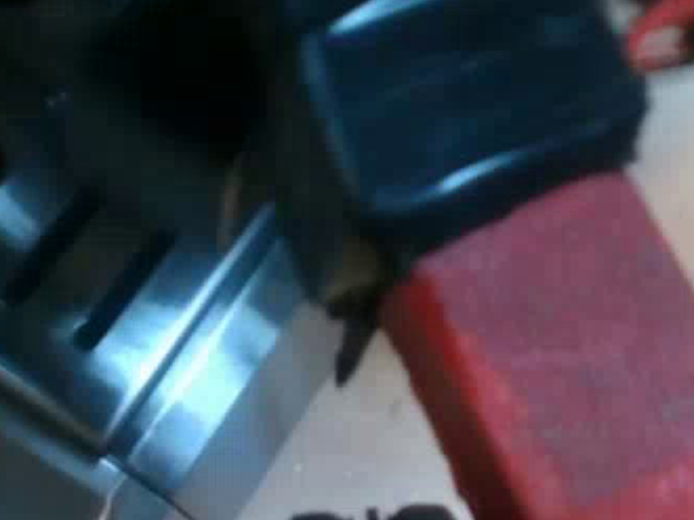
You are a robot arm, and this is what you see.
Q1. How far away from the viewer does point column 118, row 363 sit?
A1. Roughly 22.4 centimeters

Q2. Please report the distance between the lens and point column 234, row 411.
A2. Roughly 23.4 centimeters

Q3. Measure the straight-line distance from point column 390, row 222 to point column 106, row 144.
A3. Roughly 13.1 centimeters

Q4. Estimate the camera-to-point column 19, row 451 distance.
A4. Roughly 21.9 centimeters

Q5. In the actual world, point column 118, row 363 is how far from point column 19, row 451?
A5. Roughly 2.3 centimeters

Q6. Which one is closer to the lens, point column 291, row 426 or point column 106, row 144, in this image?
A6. Point column 106, row 144

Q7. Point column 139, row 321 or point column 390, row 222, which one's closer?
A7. Point column 390, row 222

